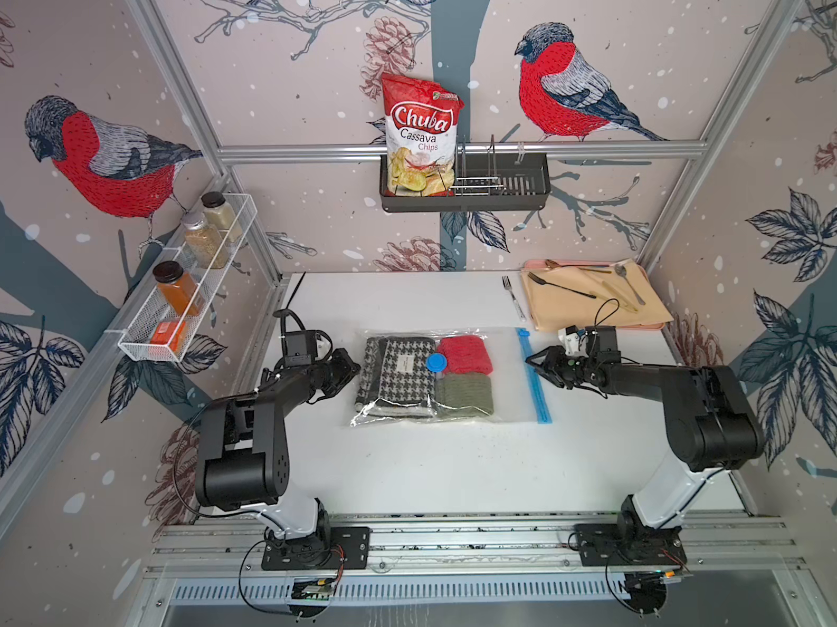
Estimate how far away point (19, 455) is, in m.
0.510
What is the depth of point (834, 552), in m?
0.676
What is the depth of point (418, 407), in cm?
89.4
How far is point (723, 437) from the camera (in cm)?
46.9
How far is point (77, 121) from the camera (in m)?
0.615
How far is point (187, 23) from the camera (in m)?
0.761
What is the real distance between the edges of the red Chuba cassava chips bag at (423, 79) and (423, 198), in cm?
24.1
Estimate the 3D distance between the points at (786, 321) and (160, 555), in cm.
131.6
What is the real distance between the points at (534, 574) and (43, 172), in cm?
105.7
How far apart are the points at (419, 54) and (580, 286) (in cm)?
77.4
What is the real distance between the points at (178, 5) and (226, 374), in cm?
82.1
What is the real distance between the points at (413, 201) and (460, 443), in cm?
57.8
